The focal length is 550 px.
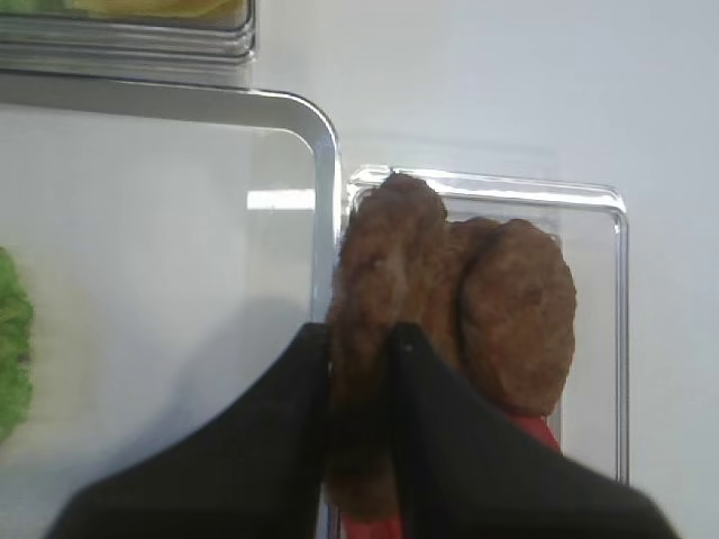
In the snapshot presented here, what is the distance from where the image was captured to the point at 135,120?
27.9cm

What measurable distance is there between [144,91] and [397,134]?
0.129 metres

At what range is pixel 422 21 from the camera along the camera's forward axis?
311 millimetres

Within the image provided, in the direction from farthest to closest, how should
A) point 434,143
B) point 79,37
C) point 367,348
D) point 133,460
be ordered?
point 434,143, point 133,460, point 79,37, point 367,348

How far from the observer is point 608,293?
312mm

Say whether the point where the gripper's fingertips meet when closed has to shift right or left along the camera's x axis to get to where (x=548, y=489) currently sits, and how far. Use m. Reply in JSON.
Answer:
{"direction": "right", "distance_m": 0.020}

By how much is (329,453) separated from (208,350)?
17.2cm

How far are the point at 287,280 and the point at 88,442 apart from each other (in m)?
0.120

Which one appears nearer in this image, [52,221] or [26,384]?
[26,384]

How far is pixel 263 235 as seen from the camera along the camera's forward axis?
11.15 inches

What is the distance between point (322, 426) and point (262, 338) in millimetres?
178

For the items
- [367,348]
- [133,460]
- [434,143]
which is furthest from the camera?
[434,143]

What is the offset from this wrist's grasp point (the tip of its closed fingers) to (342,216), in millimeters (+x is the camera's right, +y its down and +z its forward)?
(-10, -43, 149)

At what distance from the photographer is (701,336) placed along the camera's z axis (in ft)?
1.045

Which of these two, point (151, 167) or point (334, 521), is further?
point (151, 167)

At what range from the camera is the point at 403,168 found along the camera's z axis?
0.300 metres

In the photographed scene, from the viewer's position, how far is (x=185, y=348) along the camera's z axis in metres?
0.272

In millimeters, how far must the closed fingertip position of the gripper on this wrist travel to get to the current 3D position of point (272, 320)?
164

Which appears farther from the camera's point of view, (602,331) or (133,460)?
(602,331)

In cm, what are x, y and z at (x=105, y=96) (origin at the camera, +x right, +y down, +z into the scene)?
(-12.3, -7.5, 26.3)

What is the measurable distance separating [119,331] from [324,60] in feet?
0.578

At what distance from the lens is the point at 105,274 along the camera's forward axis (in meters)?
0.270

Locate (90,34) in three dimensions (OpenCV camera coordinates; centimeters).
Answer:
(-11.5, -9.2, 23.3)

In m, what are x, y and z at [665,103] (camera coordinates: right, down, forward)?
(0.181, -0.089, 0.331)

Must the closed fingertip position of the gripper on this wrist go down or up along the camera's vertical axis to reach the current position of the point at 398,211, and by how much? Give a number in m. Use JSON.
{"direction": "up", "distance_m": 0.035}

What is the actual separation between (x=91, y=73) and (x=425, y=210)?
0.195 m

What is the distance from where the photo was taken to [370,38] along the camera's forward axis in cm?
30.5
